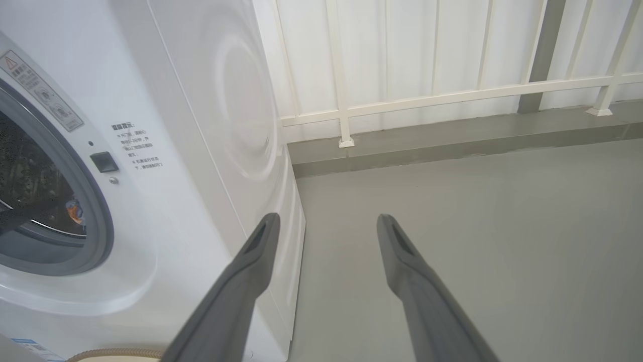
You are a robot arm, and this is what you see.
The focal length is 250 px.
**What's the distance from my viewpoint to the raised kerb @ [452, 145] in cm? A rough figure will do. Say it as you would aloud.**
One hundred five centimetres.

**Need depth of the spot at [509, 262] from the camera. Use cm. A rough figure will do. Say it as you would aloud.**
Sixty-one centimetres.

**Which one's nearer, the spot at [473, 100] or the spot at [360, 227]?**
The spot at [360, 227].

**Range to the spot at [575, 267] in cm? A rough figure will do. Say it as you would aloud.**
Fifty-six centimetres.

**the spot at [540, 249] or the white railing @ [429, 101] nearer to camera**
The spot at [540, 249].

**Give me the direct distance from the raised kerb @ [452, 145] to the white railing @ [429, 101]. Use cm. A rough figure will do. Say it as you would aloud.**
Twenty-four centimetres.

**The spot at [312, 124] is how far from the camera in cm? A rough figure will do. Say it as you would aloud.**
One hundred twenty-seven centimetres.

